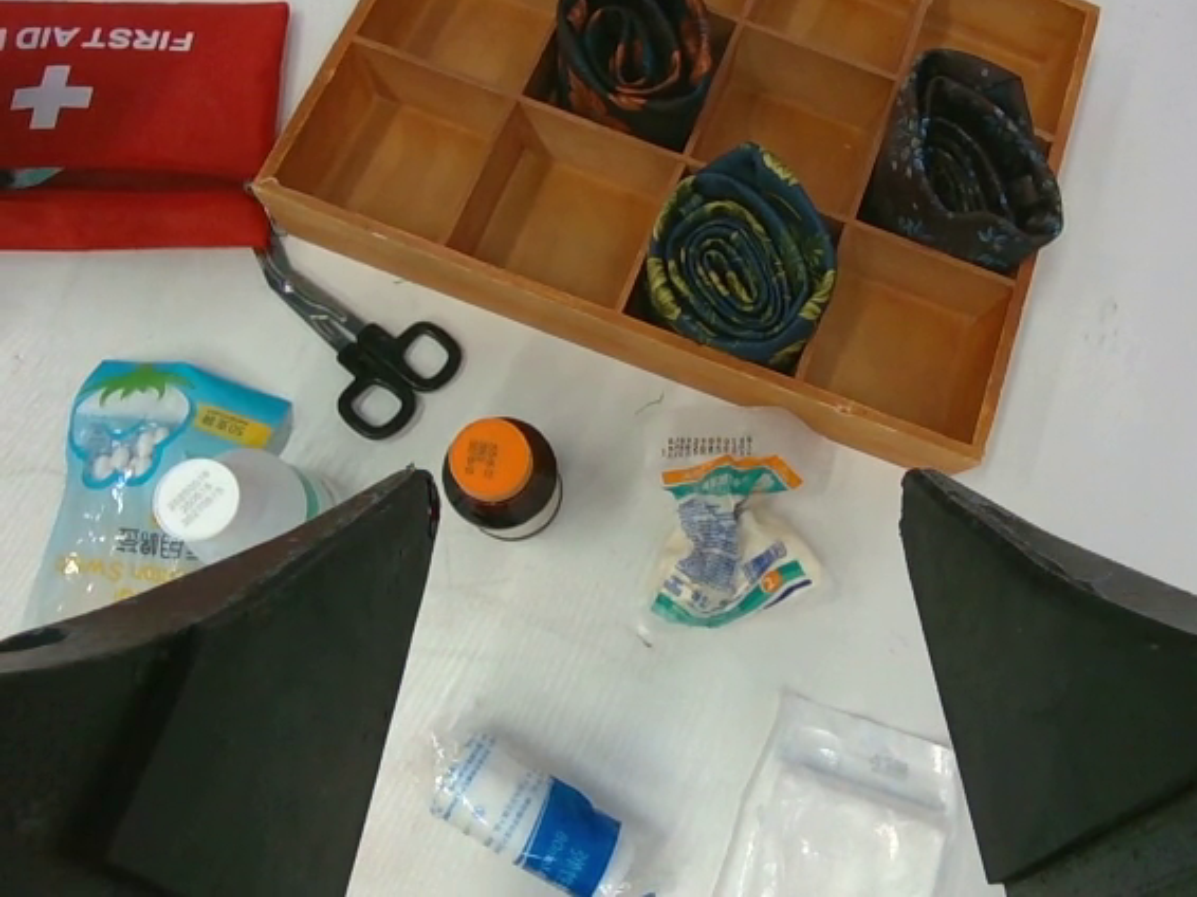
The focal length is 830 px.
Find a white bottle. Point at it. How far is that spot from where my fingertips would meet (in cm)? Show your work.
Where the fingertips would meet: at (666, 485), depth ≈ 14.9 cm
White bottle: at (227, 504), depth ≈ 27.8 cm
Ahead = object depth − fingertip depth = 27.8 − 14.9 = 12.9 cm
Right of the fingertips ≈ -15.1 cm
Down from the fingertips ≈ 2.1 cm
Distance = √(ahead² + right² + down²) = √(12.9² + (-15.1)² + 2.1²) = 20.0 cm
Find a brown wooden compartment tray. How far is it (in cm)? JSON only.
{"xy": [426, 161], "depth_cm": 41.9}
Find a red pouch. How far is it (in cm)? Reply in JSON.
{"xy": [149, 98], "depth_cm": 39.0}
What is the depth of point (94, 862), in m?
0.066
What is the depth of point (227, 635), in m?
0.080
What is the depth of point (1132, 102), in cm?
47.2
